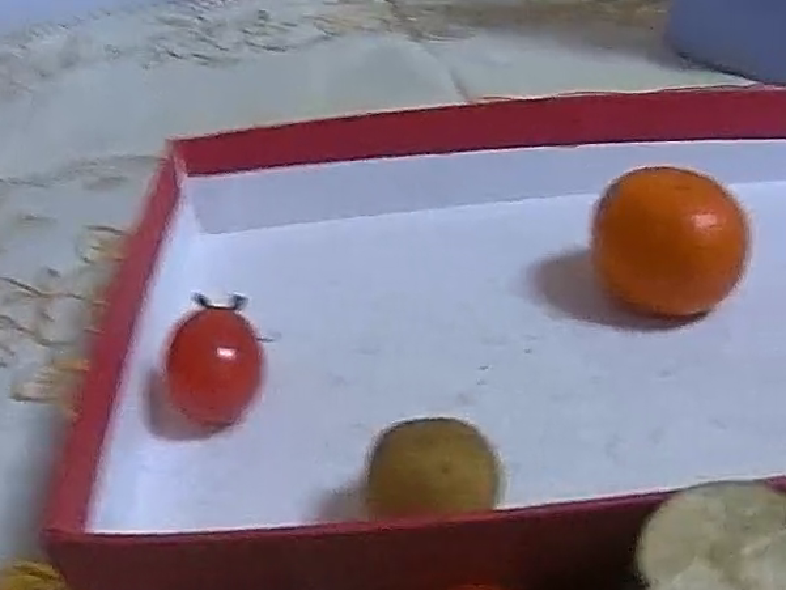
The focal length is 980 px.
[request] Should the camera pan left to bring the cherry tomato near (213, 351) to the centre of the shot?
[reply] yes
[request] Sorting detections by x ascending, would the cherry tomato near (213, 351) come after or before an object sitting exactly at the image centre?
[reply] before
